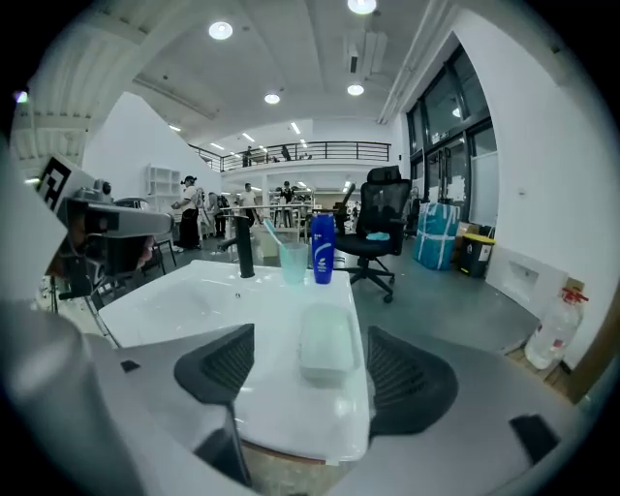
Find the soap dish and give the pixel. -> (326, 345)
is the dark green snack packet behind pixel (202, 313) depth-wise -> Dark green snack packet not found
